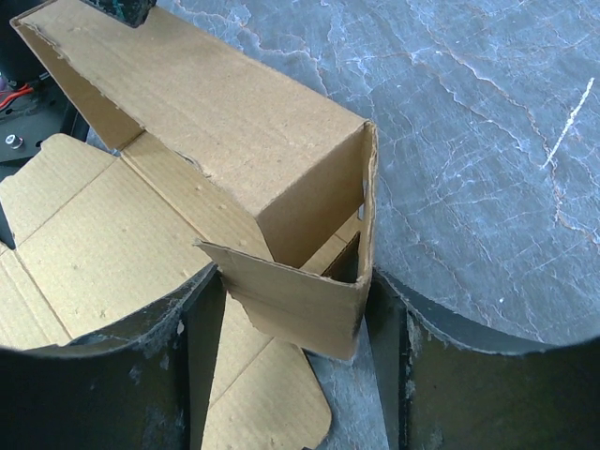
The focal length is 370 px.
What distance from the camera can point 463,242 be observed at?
182 millimetres

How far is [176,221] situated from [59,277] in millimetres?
80

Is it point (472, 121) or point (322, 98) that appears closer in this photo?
point (322, 98)

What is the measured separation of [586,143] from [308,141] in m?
0.168

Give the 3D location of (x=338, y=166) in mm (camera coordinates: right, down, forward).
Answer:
(13, -19, 118)

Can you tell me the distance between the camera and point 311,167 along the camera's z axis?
109 mm

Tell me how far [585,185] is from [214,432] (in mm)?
217

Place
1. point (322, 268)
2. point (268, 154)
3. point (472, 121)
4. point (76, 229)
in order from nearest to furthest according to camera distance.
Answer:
1. point (268, 154)
2. point (322, 268)
3. point (472, 121)
4. point (76, 229)

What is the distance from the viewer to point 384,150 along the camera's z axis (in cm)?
21.4

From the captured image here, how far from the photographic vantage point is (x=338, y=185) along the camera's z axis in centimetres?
12.4

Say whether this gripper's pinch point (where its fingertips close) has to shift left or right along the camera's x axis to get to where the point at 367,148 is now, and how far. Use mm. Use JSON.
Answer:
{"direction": "right", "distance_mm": 24}

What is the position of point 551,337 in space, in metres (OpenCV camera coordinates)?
(0.110, 0.049, 0.157)

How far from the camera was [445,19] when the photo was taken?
0.248 metres

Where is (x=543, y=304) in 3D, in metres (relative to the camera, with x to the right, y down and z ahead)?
(0.110, 0.035, 0.163)

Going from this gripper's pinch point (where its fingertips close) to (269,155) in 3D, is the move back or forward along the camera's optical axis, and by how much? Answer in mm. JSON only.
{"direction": "back", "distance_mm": 37}

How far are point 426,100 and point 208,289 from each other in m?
0.179

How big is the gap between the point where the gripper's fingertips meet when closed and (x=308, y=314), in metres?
0.032

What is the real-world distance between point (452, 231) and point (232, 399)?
0.136 meters

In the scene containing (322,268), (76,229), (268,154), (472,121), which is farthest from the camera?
(76,229)

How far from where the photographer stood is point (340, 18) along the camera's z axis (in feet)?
0.887

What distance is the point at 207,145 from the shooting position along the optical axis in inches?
4.60

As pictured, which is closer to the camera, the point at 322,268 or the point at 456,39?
the point at 322,268

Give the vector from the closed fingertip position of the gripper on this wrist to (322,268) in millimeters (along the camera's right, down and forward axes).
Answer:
(15, 4, 39)

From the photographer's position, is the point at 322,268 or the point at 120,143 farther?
the point at 120,143

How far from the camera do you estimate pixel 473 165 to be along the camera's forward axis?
19.9 centimetres

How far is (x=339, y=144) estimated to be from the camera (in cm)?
11.2

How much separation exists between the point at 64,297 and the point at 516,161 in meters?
0.266
